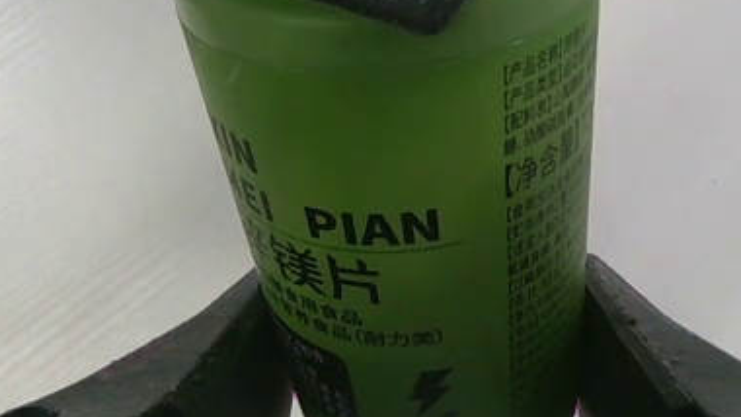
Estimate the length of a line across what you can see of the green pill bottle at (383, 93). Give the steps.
Physical size ≈ 4.7 cm
Opposite edges: (199, 84), (592, 105)
Size in pixels = √((592 − 199)² + (105 − 84)²) = 394 px
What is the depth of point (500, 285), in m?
0.096
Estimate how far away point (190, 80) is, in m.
0.337
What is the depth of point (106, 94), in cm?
32.7
